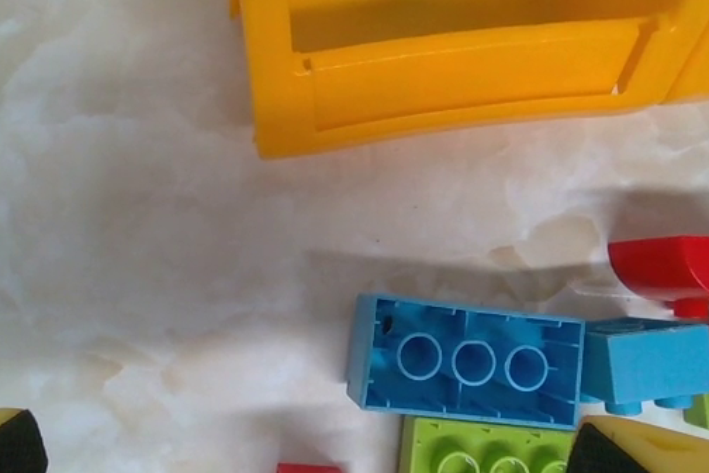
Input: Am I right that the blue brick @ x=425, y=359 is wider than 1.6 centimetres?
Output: Yes.
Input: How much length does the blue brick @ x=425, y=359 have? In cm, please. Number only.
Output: 6.6
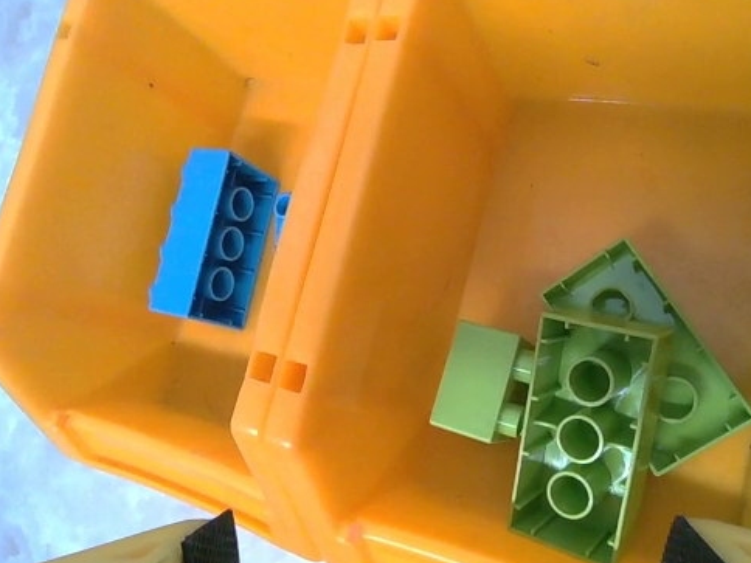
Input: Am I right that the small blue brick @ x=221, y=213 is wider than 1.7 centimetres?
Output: Yes.
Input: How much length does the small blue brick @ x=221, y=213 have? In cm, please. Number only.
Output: 6.2
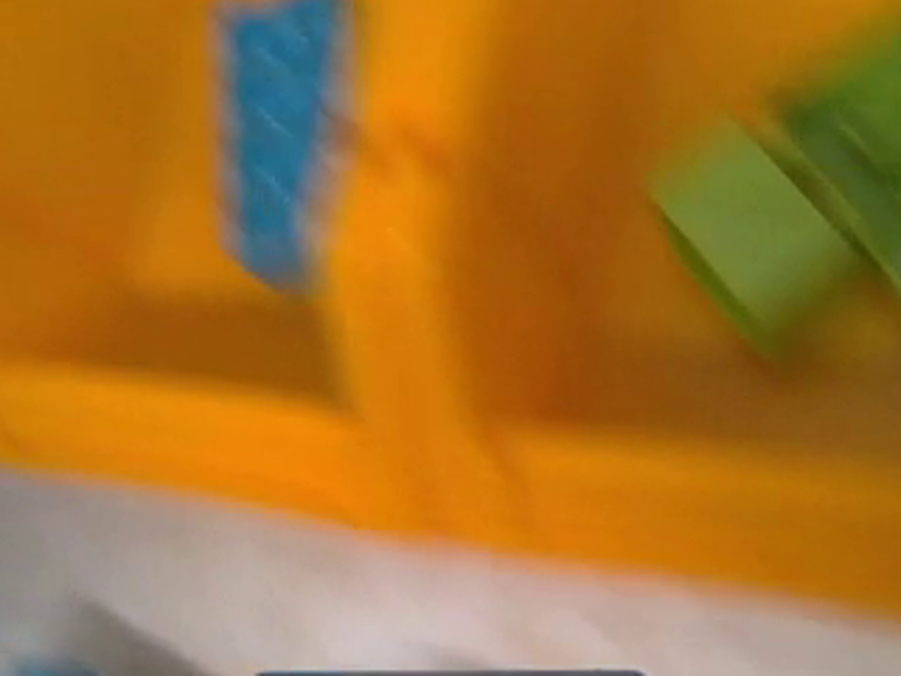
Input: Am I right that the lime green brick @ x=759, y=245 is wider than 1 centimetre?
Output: Yes.
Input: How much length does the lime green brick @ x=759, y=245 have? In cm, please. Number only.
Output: 3.4
